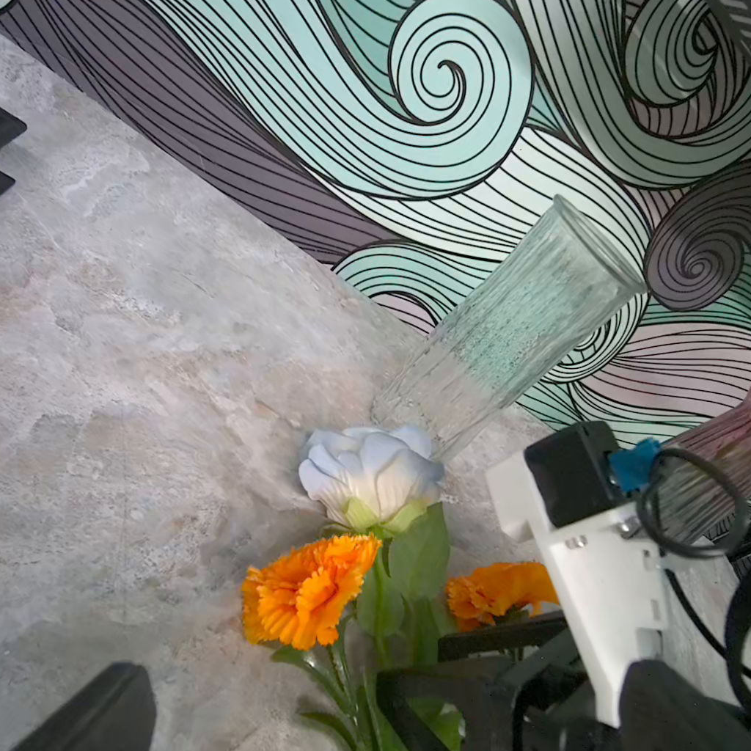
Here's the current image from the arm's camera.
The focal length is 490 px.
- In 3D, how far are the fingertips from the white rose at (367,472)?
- 7.1 inches.
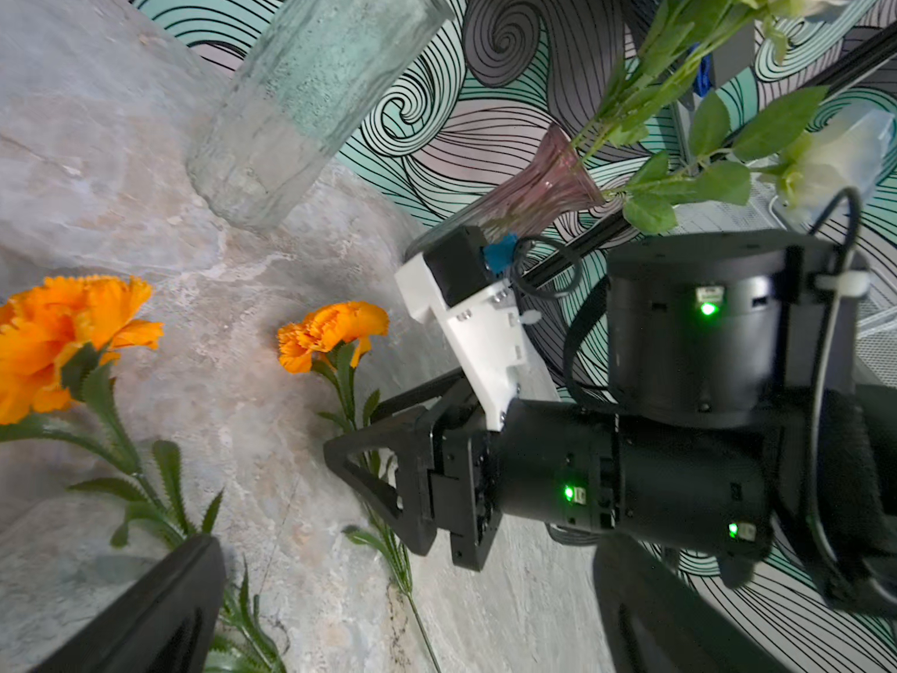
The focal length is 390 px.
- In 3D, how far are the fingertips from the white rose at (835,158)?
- 17.2 inches.
